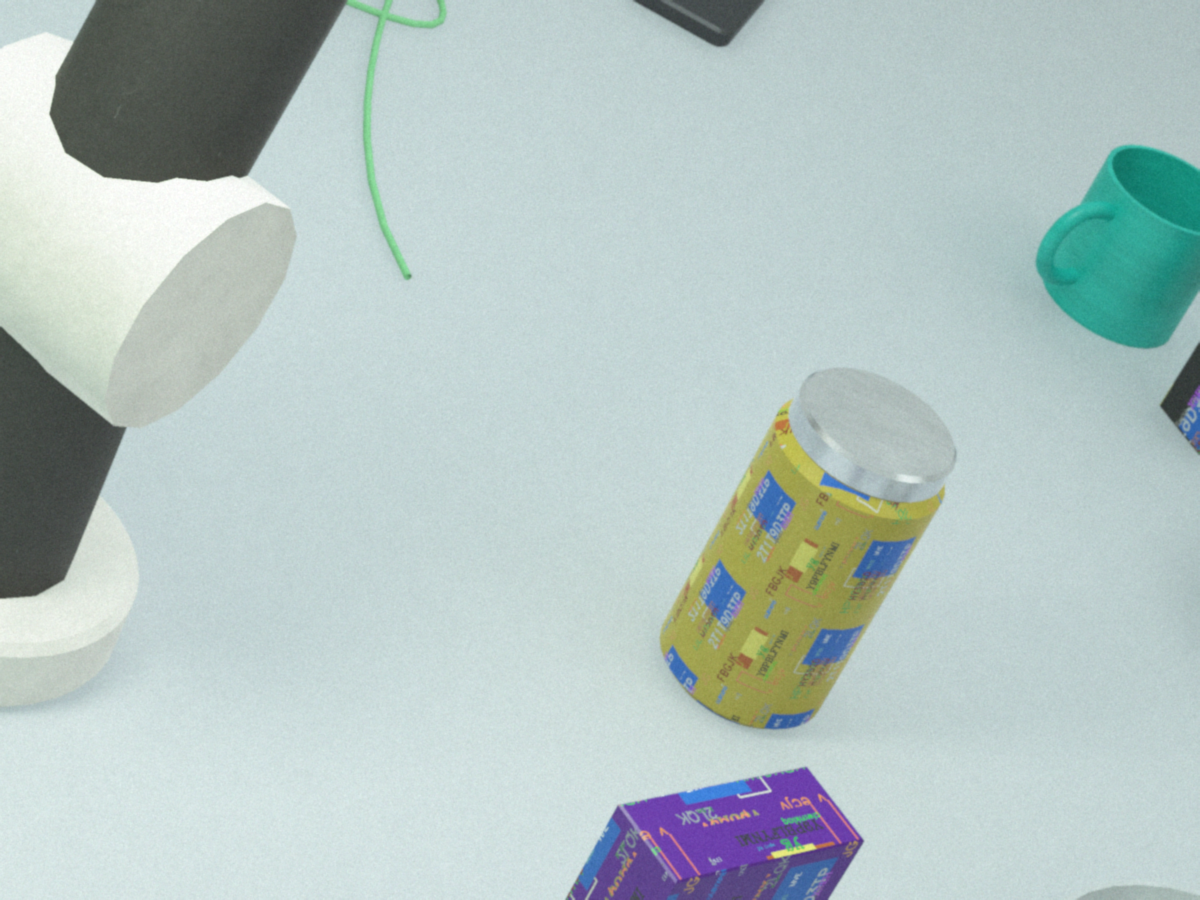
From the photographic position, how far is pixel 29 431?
1.284 m

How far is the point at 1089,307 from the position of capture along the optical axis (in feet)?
6.266

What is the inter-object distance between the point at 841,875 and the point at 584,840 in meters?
0.225

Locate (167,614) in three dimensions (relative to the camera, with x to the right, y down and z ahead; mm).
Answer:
(-180, 69, 1422)

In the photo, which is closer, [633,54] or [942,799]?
[942,799]

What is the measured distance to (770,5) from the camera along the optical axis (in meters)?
2.070

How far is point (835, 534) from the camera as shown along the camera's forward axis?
144.5 centimetres

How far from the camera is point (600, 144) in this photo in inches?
73.29

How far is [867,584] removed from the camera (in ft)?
4.811

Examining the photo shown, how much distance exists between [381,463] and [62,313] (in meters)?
0.351

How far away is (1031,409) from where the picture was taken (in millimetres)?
1825

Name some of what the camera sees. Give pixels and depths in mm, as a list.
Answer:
- mug [1128,249]: 1885 mm

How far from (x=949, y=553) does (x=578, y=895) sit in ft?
1.781

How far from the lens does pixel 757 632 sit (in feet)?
4.857

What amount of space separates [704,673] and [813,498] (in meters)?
0.108

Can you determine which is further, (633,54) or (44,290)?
(633,54)

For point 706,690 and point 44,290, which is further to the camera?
point 706,690

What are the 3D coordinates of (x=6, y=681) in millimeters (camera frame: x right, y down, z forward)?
(-231, 90, 1327)
